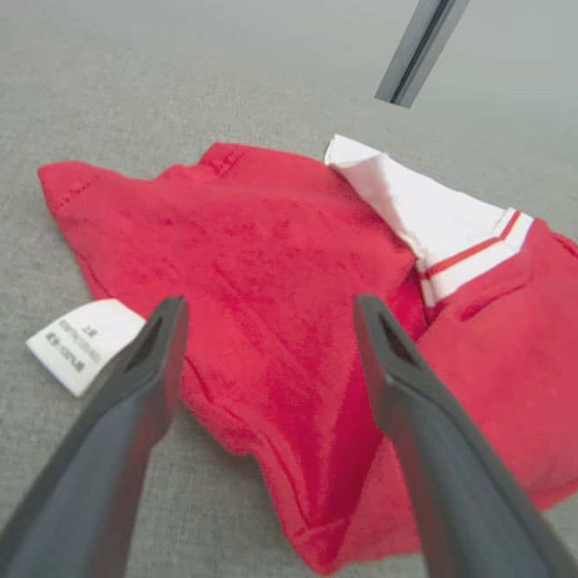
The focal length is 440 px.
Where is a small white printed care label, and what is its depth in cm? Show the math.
Position in the image: (81, 344)
Endpoints: (51, 372), (117, 300)
Span in pixels = √((117 - 51)² + (372 - 300)²) = 98 px
Actual span ≈ 2.9 cm
Depth = focal length · actual span / span in pixels = 440 · 2.9 / 98 = 13.0 cm
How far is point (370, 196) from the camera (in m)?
0.183
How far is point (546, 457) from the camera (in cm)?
13.5
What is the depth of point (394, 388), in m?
0.079
